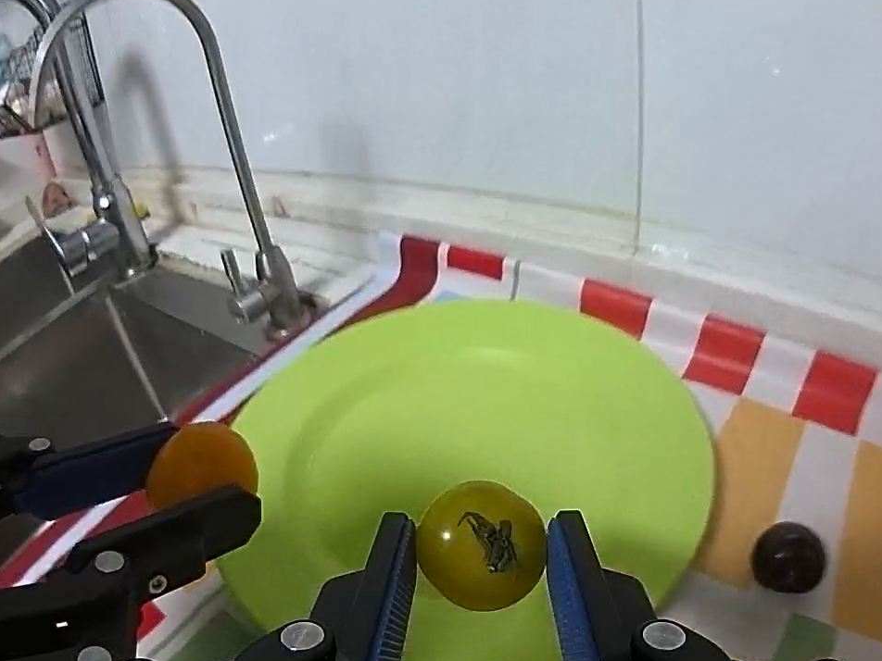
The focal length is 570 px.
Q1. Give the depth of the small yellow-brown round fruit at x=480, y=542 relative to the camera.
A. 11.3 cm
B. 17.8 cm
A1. A. 11.3 cm

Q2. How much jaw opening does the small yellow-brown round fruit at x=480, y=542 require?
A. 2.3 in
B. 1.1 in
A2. B. 1.1 in

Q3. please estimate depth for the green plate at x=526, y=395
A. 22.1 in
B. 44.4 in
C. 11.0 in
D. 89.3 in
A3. C. 11.0 in

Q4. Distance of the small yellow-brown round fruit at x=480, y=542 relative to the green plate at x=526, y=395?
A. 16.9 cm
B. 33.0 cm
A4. A. 16.9 cm

